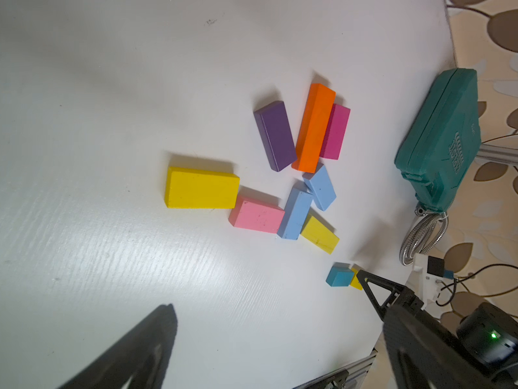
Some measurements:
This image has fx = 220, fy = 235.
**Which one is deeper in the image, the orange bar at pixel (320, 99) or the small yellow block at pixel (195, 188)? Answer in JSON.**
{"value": "orange bar"}

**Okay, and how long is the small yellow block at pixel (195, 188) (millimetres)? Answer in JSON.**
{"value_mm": 60}

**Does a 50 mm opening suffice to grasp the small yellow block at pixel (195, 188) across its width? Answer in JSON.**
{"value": true}

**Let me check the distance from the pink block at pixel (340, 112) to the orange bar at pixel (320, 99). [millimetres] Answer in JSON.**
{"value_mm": 36}

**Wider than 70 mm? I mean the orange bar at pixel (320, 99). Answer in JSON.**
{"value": false}

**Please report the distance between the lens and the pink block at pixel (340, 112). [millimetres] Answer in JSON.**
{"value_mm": 256}

